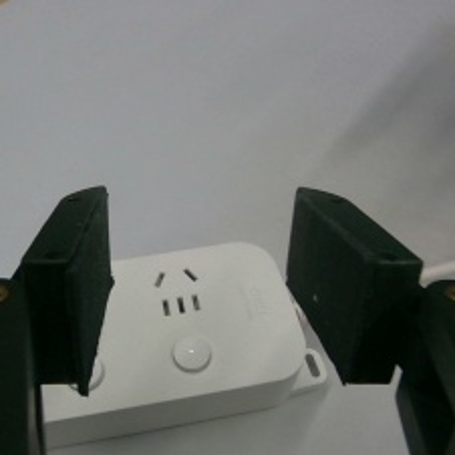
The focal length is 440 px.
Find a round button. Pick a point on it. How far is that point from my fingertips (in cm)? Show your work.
Where the fingertips would meet: at (188, 222), depth ≈ 10.8 cm
Round button: at (192, 351), depth ≈ 17.1 cm
Forward = object depth - fingertip depth = 17.1 - 10.8 = 6.3 cm
Right of the fingertips ≈ 0.4 cm
Down from the fingertips ≈ 4.7 cm
Total distance = sqrt(forward^2 + right^2 + down^2) = sqrt(6.3^2 + 0.4^2 + 4.7^2) = 7.9 cm
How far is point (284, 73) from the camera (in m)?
0.343
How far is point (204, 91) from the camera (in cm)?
33.3
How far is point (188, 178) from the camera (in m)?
0.275
